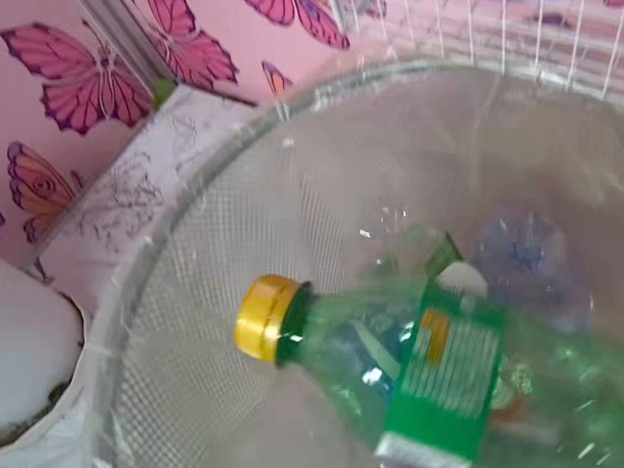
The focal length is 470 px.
How far from the camera would you say the surface at (23, 340) is? Roughly is fine. -> 506 millimeters from the camera.
How far from the camera would you say the surface at (290, 59) is? Roughly is fine. -> 567 millimeters from the camera.
How far from the camera would you say the surface at (167, 261) is? Roughly is fine. -> 233 millimeters from the camera.
How far from the camera would you say the surface at (64, 71) is? Roughly is fine. -> 702 millimeters from the camera.
How far from the camera would you say the surface at (331, 232) is? Roughly is fine. -> 290 millimeters from the camera.
How far from the camera would you say the surface at (555, 85) is? Roughly is fine. -> 210 millimeters from the camera.
is the camera less than 130 millimeters away from the surface at (295, 234) -> no
